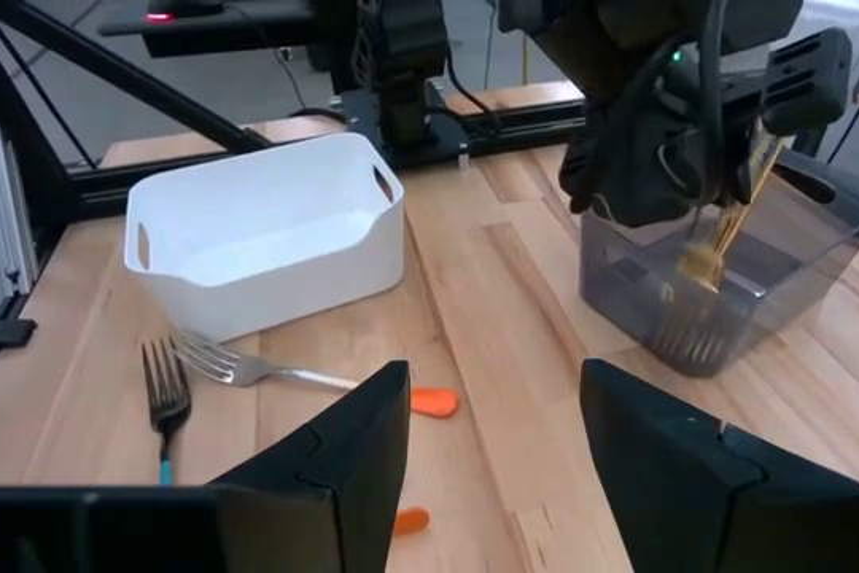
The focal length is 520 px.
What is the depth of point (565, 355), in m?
0.365
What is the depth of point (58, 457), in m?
0.317
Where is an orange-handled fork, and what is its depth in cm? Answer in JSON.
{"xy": [237, 368], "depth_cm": 36.5}
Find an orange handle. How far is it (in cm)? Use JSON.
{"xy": [435, 400], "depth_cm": 33.8}
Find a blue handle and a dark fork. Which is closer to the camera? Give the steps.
Blue handle: pixel (166, 463), depth ≈ 30.7 cm
Dark fork: pixel (163, 366), depth ≈ 36.9 cm
Comparison: 30.7 < 36.9
Closer to the camera: blue handle
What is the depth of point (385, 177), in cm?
41.9
